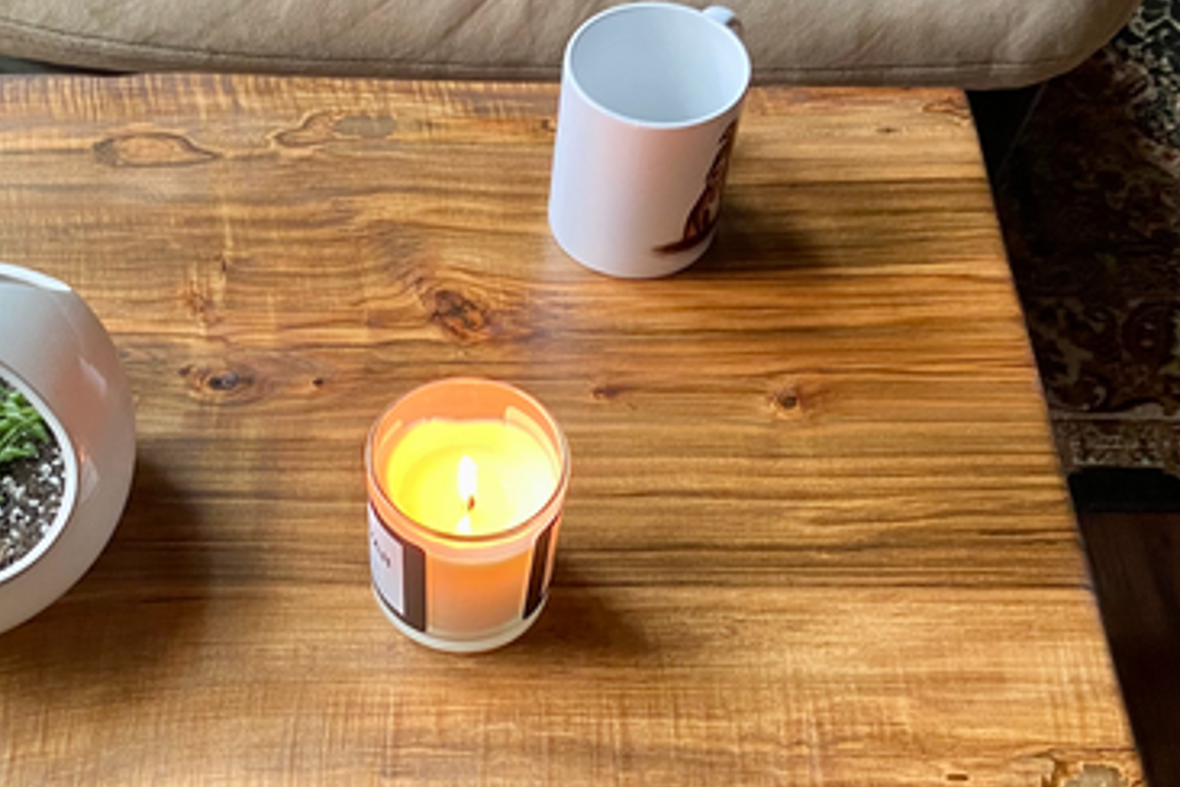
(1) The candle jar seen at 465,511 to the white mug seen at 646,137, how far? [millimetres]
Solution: approximately 182 millimetres
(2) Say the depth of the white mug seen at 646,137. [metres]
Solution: approximately 0.935 metres
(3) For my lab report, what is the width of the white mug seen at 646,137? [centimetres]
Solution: approximately 7.7 centimetres
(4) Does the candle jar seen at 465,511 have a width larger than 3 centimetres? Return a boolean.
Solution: true
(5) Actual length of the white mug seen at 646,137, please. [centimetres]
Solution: approximately 12.1 centimetres
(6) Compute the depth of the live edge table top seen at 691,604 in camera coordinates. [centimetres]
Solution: approximately 90.0 centimetres
